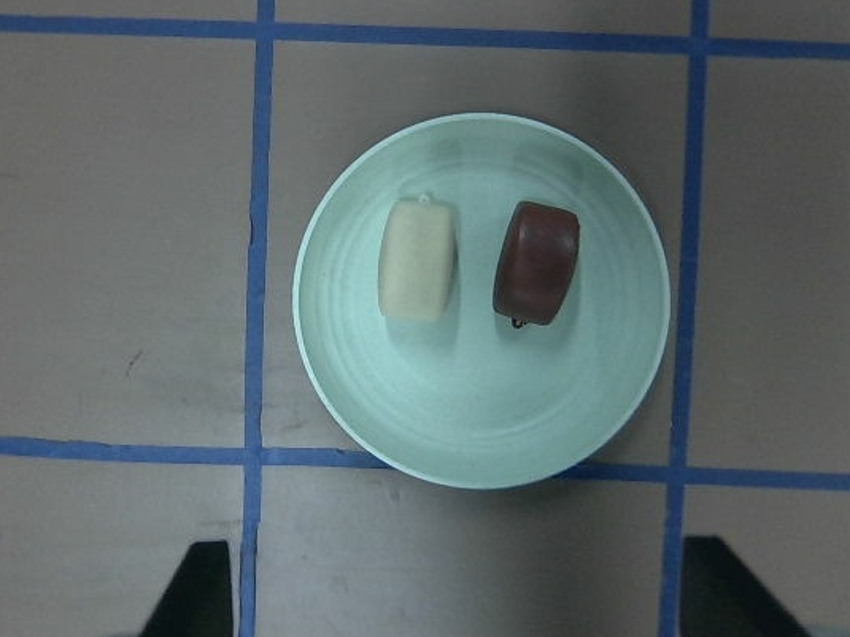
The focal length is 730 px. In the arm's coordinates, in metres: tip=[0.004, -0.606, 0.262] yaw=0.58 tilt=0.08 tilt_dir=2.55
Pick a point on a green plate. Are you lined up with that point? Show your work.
Green plate: at (464, 401)
Where the gripper would land: (430, 379)
Error right in the picture ≈ 0.019 m
Error up in the picture ≈ -0.013 m
Picture right, in the arm's axes = (cos(yaw), sin(yaw)) = (cos(0.58), sin(0.58)) = (0.836, 0.548)
Picture up, in the arm's axes = (-sin(yaw), cos(yaw)) = (-0.548, 0.836)
Move = error right × picture right + error up × picture up = 0.019 × (0.836, 0.548) + (-0.013) × (-0.548, 0.836) = (0.023, 0.000) m
New position = tip + move = (0.004, -0.606) + (0.023, 0.000) = (0.027, -0.606) m
Distance to move = √(0.023² + 0.000²) = 0.023 m
Lined up (within 0.02 m)? 0.023 ≥ 0.02, so no
